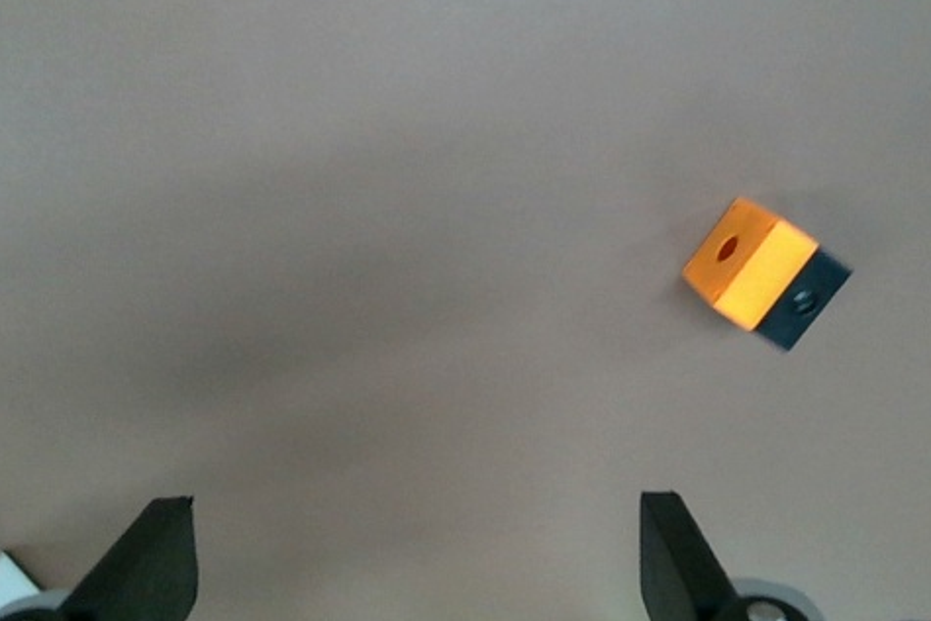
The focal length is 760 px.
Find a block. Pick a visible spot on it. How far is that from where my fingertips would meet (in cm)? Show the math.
Where the fingertips would meet: at (417, 508), depth ≈ 16.4 cm
Block: at (763, 269), depth ≈ 50.0 cm
Forward = object depth − fingertip depth = 50.0 − 16.4 = 33.6 cm
Right of the fingertips ≈ 20.6 cm
Down from the fingertips ≈ -3.5 cm
Distance = √(forward² + right² + down²) = √(33.6² + 20.6² + (-3.5)²) = 39.6 cm
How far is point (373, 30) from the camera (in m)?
0.525
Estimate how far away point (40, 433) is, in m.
0.593
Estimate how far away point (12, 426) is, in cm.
59.1
